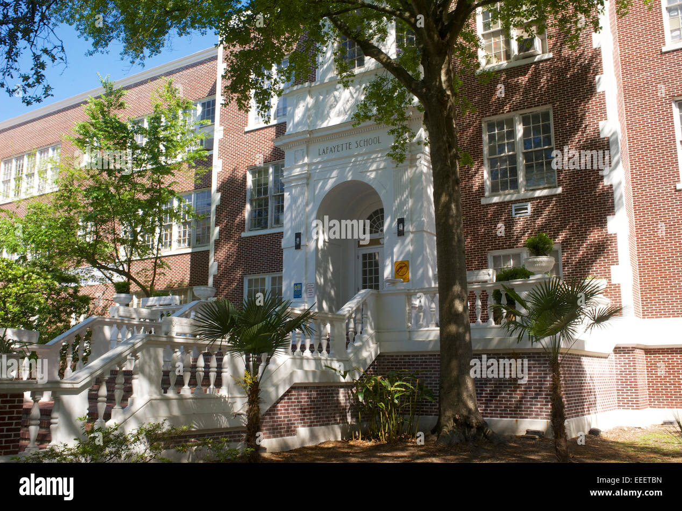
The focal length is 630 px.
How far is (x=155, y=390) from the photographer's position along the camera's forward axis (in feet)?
30.0

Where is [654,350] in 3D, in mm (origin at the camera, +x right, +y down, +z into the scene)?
(7754, 2356, 15597)

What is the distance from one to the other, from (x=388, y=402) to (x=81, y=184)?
49.2ft

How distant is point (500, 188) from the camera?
56.3ft

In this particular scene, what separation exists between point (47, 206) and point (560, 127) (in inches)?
703

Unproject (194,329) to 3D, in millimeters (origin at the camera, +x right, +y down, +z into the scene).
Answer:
(-2639, 1344, 11389)

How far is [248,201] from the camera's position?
71.3 ft

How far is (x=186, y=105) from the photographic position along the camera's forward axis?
22.0m

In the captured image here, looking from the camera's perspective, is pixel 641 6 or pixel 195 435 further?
pixel 641 6

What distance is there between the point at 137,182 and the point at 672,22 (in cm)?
1672

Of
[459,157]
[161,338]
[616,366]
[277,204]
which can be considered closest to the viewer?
[161,338]

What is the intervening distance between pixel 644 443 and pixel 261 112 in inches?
559

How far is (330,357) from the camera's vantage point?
12.4m

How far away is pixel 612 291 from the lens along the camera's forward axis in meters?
15.0

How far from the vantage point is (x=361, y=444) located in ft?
38.4

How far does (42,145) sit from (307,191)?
59.6 feet

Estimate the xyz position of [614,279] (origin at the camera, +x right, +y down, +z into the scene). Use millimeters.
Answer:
(6518, 561, 15034)

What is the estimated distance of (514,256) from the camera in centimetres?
1672

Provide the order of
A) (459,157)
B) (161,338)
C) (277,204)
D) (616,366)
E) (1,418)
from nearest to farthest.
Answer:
(1,418) < (161,338) < (459,157) < (616,366) < (277,204)

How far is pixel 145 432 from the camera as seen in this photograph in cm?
857

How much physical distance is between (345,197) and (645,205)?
27.0ft

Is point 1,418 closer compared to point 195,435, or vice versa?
point 1,418

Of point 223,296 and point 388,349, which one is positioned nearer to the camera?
point 388,349
